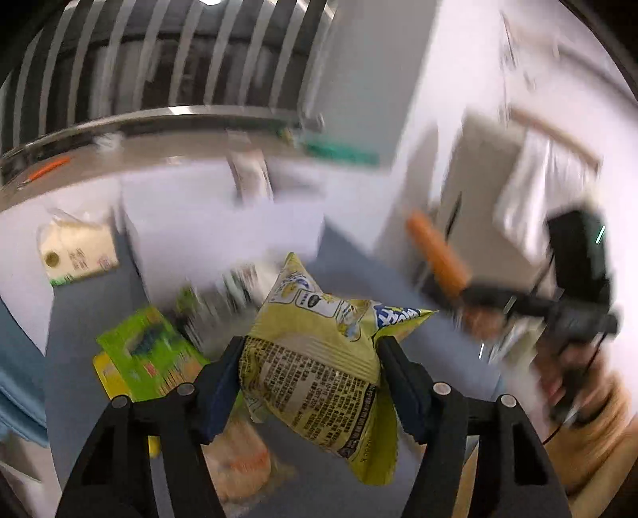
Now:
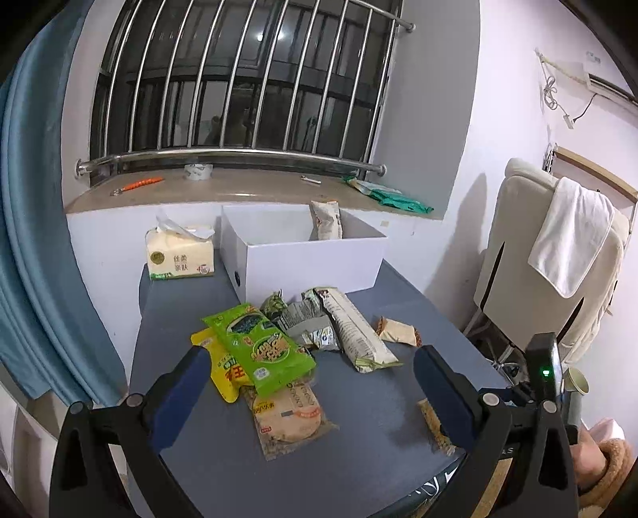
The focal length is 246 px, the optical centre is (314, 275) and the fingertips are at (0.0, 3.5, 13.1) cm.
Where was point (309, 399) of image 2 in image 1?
[248, 441]
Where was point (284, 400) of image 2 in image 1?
[217, 449]
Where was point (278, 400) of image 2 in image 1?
[207, 448]
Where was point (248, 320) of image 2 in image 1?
[149, 335]
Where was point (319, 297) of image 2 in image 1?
[242, 283]
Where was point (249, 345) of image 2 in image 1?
[150, 375]
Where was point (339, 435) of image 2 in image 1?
[297, 486]
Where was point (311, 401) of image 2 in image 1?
[252, 443]
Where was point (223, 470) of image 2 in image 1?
out of view
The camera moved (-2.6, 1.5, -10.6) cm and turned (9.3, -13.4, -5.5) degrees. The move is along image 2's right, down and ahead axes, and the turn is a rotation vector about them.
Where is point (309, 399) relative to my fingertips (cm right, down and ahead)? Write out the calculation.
In image 1: (248, 441)
Lens distortion: too large to triangulate
Depth by eye ≈ 25.4 cm
Right of the camera ≈ -0.6 cm
Down from the camera ≈ 14.0 cm
Offset = (right, down, depth) − fingertips = (-0.6, 14.0, 25.4) − (0.0, 3.5, 13.1) = (-0.6, 10.5, 12.3) cm
Between the fingers? no
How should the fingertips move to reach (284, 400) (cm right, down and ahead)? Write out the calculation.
In image 1: (217, 449)
Lens distortion: too large to triangulate
Depth by eye ≈ 24.5 cm
Right of the camera ≈ -3.3 cm
Down from the camera ≈ 13.7 cm
Offset = (right, down, depth) − fingertips = (-3.3, 13.7, 24.5) − (0.0, 3.5, 13.1) = (-3.3, 10.2, 11.4) cm
Between the fingers? no
